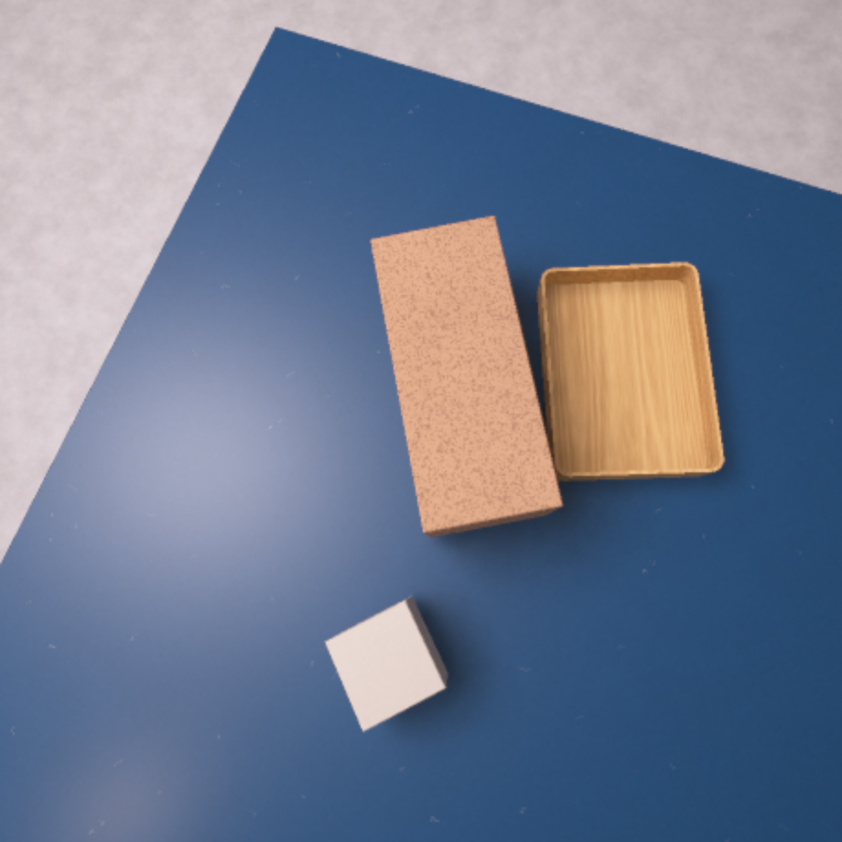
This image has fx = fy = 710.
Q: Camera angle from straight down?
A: roughly 11 deg
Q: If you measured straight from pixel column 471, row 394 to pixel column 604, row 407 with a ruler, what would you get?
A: roughly 5.9 inches
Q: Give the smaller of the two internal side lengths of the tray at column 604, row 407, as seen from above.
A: roughly 4.7 inches
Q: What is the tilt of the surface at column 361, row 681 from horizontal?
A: roughly 0 deg
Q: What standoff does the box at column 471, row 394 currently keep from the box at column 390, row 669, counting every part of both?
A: roughly 1.8 inches
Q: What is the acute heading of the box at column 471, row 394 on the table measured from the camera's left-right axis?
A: roughly 80 deg
